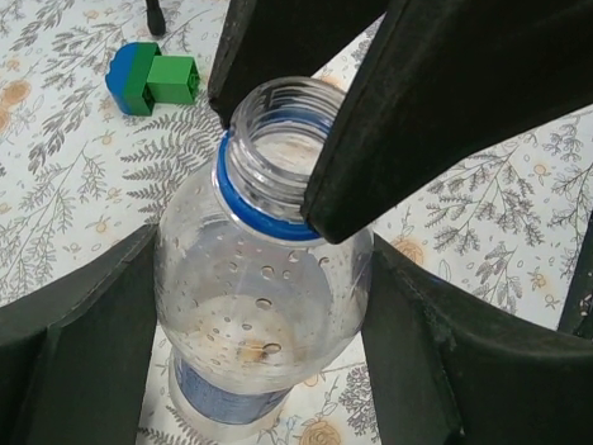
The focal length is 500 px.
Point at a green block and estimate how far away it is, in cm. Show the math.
Position in the image: (174, 79)
Edges: (147, 80), (198, 80)
Size in pixels = 198 - 147 = 51 px
Actual size ≈ 4.7 cm
Distance from the camera = focal length × actual size / size in pixels = 500 × 4.7 / 51 = 46.1 cm
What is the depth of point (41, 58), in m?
0.52
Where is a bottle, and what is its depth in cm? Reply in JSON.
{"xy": [261, 303], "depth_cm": 11.0}
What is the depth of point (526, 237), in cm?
38.2
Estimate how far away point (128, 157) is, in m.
0.45
